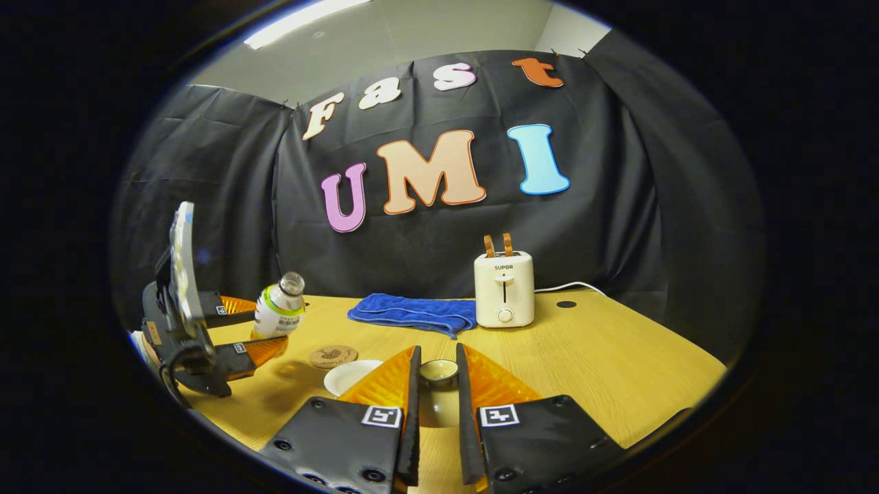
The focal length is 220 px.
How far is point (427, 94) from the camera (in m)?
0.78
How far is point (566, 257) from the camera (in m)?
0.60
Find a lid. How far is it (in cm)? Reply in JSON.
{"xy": [438, 374], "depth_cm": 11.4}
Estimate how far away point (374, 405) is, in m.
0.06
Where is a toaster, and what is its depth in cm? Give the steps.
Pixel: (505, 288)
Endpoints: (473, 282), (533, 279)
Span in pixels = sqrt((533 - 473)^2 + (282 - 279)^2) = 60 px
True span ≈ 12.3 cm
Distance = focal length * true span / span in pixels = 220 * 12.3 / 60 = 45.1 cm
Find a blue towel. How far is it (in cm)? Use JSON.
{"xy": [412, 313], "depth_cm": 51.2}
